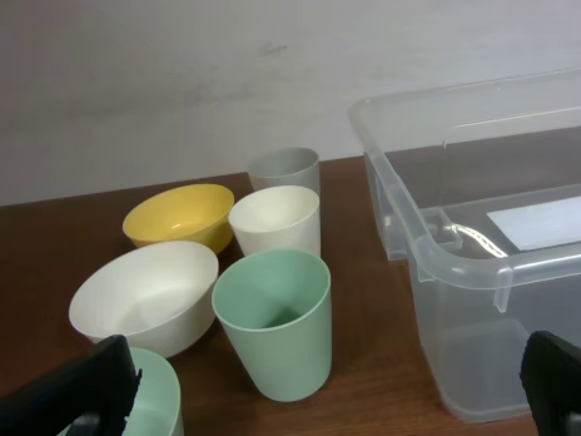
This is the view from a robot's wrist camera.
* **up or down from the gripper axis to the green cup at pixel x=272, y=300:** down
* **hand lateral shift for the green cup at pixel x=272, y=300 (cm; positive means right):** -4.4
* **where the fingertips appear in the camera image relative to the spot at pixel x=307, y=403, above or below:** above
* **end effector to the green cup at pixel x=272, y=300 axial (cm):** 16.7
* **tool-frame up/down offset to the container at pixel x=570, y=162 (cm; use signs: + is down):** 7.4
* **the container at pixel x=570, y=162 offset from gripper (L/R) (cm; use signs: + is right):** 25.9
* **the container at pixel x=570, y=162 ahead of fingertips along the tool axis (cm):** 35.2
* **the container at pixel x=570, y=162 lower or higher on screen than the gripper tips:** higher
